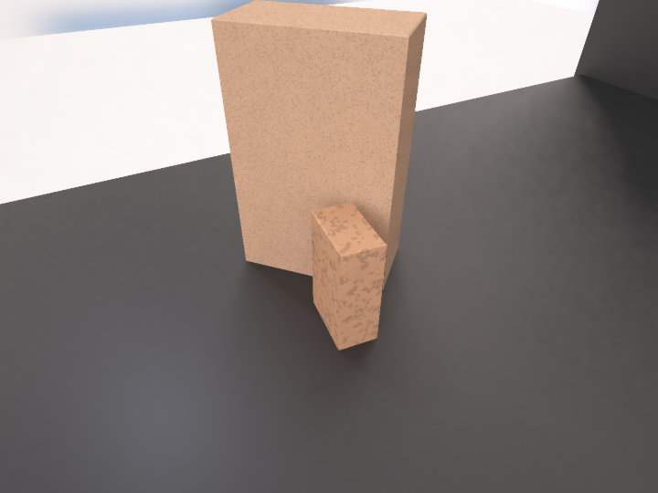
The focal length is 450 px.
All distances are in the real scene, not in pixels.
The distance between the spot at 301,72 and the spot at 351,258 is 3.9 inches.
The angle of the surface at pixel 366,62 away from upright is 0 deg.
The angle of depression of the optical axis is 39 deg.
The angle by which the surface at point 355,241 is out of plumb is 90 deg.
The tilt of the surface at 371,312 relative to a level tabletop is 90 deg.
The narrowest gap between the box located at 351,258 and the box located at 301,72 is 0.3 inches.
